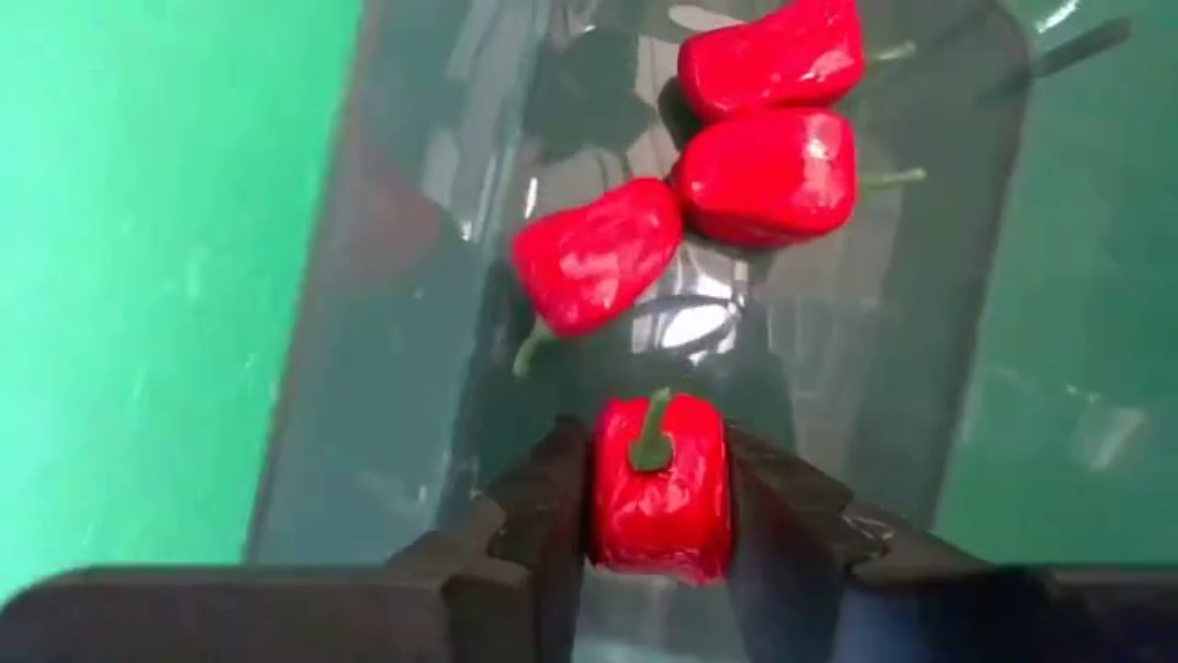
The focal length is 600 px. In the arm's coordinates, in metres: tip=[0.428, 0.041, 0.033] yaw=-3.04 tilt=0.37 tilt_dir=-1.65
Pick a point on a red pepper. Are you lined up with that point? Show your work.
Red pepper: at (658, 483)
Going straight down, the gripper lands at: (649, 440)
Offset right in the picture: about -0.001 m
Offset up in the picture: about -0.003 m
Picture right, in the arm's axes = (cos(yaw), sin(yaw)) = (cos(-3.04), sin(-3.04)) = (-0.995, -0.101)
Picture up, in the arm's axes = (-sin(yaw), cos(yaw)) = (0.101, -0.995)
Move = offset right * picture right + offset up * picture up = -0.001 * (-0.995, -0.101) + (-0.003) * (0.101, -0.995) = (0.001, 0.003) m
Goal = tip + move = (0.428, 0.041) + (0.001, 0.003) = (0.429, 0.044) m
Length of the move = sqrt(0.001^2 + 0.003^2) = 0.003 m
Lined up (within 0.02 m)? 0.003 < 0.02, so yes
